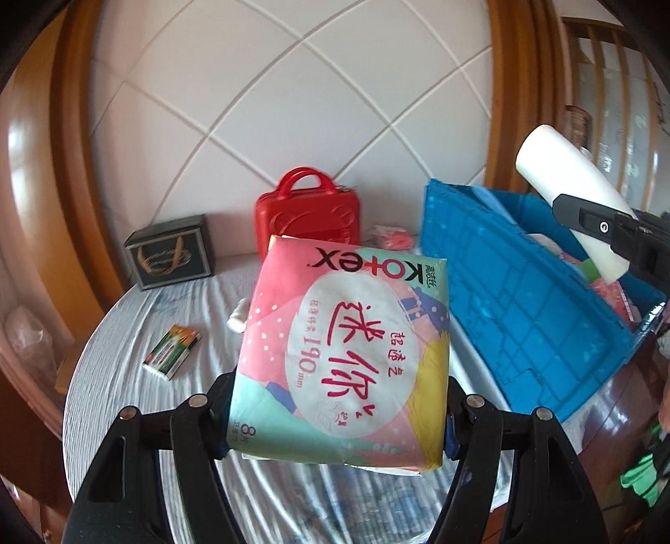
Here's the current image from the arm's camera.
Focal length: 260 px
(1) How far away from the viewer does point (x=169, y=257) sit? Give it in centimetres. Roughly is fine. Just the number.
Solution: 67
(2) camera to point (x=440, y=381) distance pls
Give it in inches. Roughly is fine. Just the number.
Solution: 3
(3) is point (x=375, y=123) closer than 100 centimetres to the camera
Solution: Yes.
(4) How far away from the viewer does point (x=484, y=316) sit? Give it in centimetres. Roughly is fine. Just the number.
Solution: 41
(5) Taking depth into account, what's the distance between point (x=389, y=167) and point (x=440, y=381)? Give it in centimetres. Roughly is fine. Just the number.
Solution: 90
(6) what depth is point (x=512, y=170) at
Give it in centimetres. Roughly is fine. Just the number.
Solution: 81
